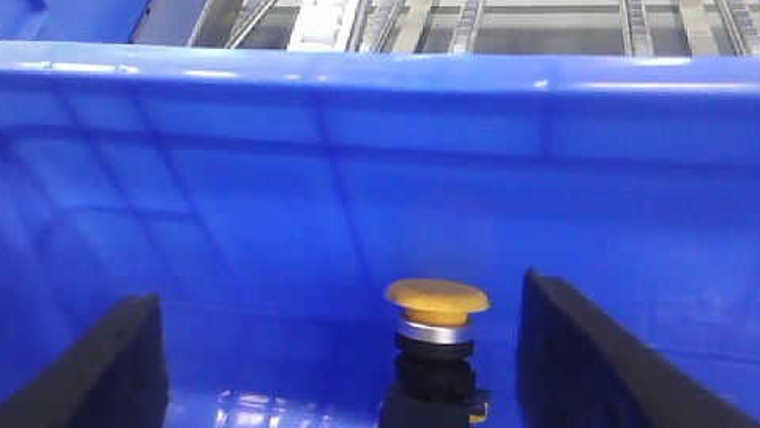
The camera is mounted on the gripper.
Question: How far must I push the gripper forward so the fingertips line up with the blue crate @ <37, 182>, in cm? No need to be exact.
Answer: 17

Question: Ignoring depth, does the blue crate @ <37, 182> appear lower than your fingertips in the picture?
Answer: no

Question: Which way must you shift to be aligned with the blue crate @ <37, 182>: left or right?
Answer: left

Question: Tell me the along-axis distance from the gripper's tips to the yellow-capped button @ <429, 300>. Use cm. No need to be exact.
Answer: 13

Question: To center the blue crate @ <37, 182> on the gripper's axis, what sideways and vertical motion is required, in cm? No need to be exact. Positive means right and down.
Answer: -11, 5

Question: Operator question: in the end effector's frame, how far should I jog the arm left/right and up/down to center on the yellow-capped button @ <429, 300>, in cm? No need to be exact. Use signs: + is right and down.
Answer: 3, 8

